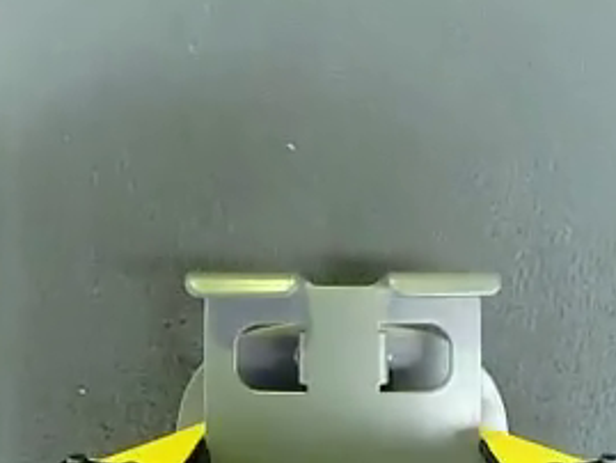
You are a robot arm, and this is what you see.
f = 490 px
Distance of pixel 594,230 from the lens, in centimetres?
11.4
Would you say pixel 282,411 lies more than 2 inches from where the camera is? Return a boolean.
True
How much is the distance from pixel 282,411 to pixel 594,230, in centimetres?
9.2
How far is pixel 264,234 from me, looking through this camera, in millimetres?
121
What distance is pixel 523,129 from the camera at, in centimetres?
12.1
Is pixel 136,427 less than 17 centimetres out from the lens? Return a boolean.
True
